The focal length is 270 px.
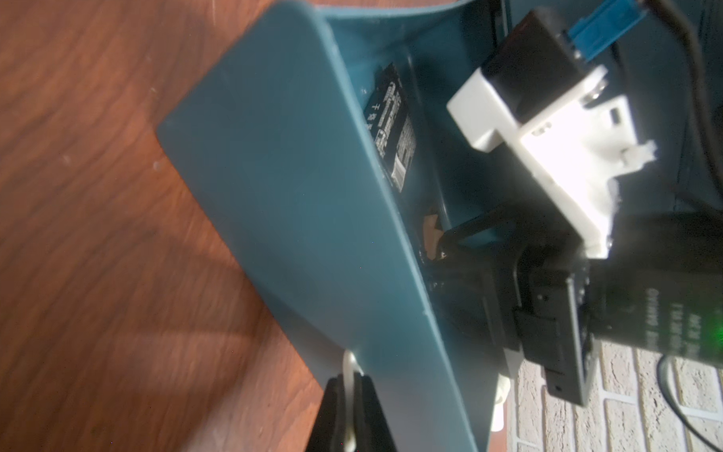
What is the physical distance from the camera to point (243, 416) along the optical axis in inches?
3.67

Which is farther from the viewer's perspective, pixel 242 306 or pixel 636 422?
pixel 636 422

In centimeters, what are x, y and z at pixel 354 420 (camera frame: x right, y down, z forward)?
(-0.2, 4.9, 7.1)

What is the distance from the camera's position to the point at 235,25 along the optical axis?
103 mm

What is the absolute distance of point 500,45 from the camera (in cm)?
10.7

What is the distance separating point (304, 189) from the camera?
0.07 meters

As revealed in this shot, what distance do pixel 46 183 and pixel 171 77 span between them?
0.04 metres

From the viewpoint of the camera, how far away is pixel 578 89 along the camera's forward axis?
0.320ft

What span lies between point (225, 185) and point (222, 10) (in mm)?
69

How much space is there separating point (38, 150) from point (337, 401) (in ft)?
0.31

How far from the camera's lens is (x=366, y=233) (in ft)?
0.21

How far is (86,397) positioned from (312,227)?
0.221ft

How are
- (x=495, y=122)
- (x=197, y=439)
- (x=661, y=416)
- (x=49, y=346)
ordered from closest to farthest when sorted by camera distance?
1. (x=49, y=346)
2. (x=197, y=439)
3. (x=495, y=122)
4. (x=661, y=416)

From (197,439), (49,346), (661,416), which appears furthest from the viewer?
(661,416)

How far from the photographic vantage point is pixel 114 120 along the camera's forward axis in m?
0.07

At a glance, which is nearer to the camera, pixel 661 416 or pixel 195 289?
pixel 195 289

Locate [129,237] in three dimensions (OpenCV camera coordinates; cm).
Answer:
(-6.4, 0.3, 7.2)

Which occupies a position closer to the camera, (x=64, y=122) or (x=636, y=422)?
(x=64, y=122)

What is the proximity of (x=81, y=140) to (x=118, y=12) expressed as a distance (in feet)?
0.12

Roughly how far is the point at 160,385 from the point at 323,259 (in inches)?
2.29

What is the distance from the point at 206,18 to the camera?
3.69 inches

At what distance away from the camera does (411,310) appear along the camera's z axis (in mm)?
73

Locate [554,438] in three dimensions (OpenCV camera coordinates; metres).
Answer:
(0.371, 0.383, 0.518)
